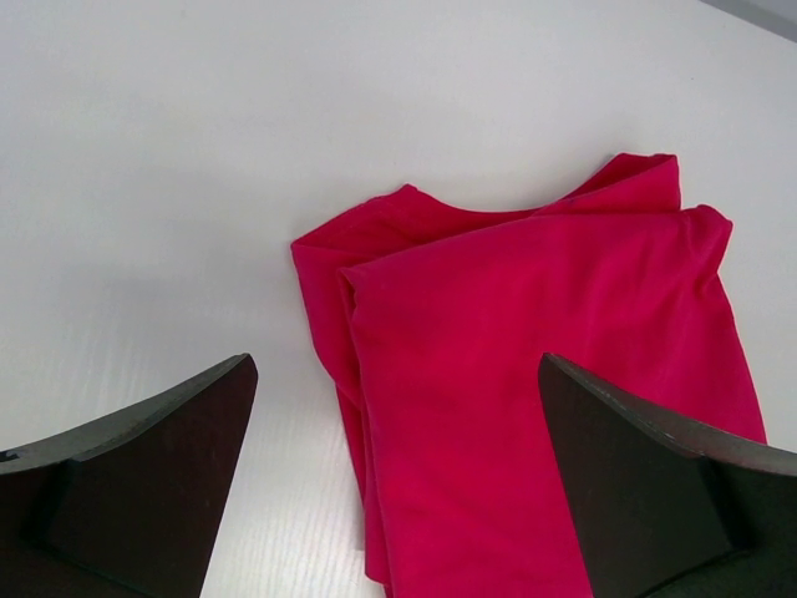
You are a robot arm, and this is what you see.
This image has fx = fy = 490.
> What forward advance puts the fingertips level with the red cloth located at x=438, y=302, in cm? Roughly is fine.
7cm
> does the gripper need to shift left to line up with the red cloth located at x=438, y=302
no
